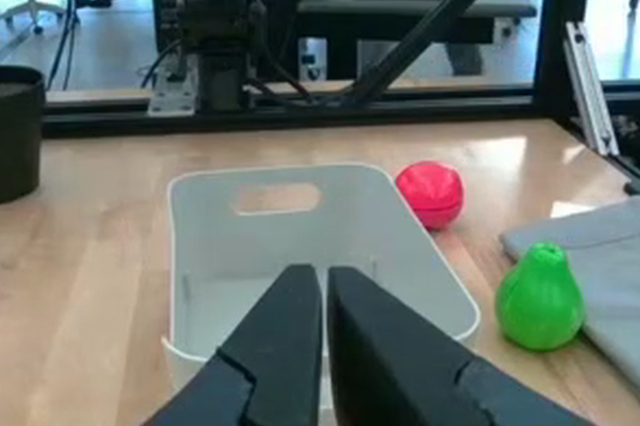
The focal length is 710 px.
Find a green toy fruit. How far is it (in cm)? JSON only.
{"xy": [540, 307], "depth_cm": 38.6}
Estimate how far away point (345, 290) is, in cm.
9.5
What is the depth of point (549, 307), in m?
0.386
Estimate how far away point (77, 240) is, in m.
0.540
